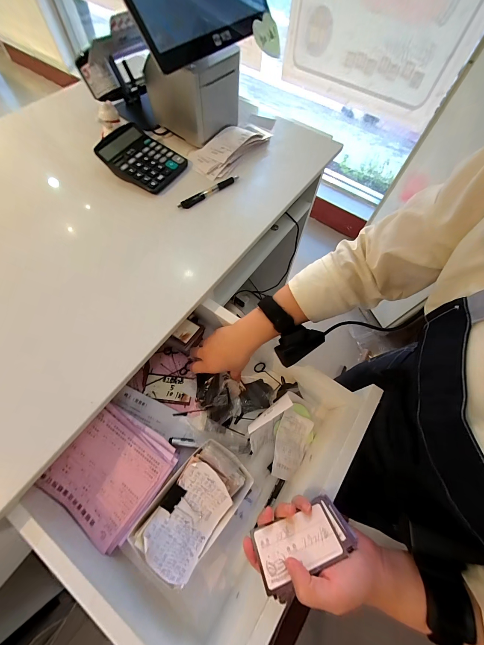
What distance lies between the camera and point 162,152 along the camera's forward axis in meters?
0.509

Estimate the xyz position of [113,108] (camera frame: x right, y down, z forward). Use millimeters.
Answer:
(-256, -427, 500)

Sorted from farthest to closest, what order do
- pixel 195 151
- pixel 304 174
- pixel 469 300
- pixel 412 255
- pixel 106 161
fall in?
pixel 304 174
pixel 195 151
pixel 106 161
pixel 412 255
pixel 469 300

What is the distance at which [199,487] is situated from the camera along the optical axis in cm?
35.1

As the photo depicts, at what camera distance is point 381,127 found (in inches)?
77.55

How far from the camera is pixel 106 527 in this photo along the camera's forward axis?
339 millimetres

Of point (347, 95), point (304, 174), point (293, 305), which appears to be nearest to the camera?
point (293, 305)

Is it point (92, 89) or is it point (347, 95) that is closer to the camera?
point (92, 89)

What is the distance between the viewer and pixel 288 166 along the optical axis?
58.1cm

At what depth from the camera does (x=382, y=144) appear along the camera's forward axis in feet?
6.671

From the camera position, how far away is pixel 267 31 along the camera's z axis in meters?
0.467

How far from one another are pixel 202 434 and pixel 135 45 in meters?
0.720

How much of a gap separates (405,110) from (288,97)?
4.877 feet

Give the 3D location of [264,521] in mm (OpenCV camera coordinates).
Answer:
(26, 228, 288)

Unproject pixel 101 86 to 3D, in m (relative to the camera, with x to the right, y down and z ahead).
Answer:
(-0.274, -0.463, 0.491)

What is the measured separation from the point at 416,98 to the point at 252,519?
1606 millimetres

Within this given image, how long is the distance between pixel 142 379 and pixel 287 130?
0.623 m

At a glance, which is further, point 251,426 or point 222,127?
point 222,127

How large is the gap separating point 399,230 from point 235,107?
502mm

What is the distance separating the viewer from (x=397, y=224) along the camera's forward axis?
0.274m

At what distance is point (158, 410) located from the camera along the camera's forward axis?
436mm

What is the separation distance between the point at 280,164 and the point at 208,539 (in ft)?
2.322

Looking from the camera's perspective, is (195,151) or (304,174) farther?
(304,174)
